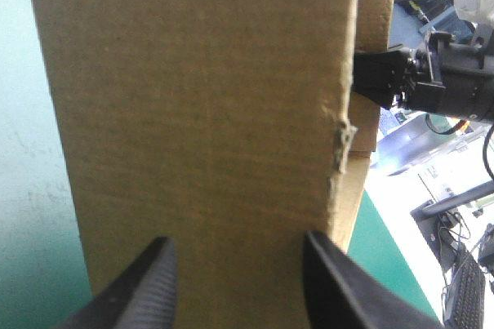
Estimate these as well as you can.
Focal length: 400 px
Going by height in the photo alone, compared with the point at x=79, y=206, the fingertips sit lower.
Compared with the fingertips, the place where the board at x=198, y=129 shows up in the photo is higher.
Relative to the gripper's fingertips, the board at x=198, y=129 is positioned 13 millimeters to the left, 38 millimeters up and 14 millimeters forward.
